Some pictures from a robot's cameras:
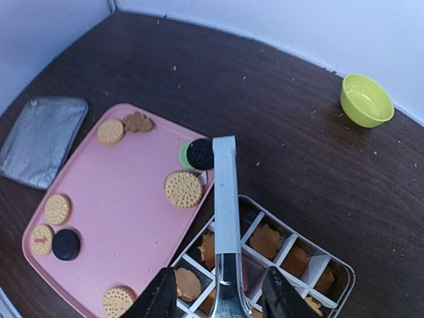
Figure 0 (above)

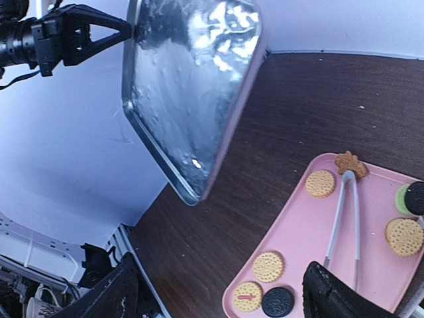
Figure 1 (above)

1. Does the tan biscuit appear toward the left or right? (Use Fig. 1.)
right
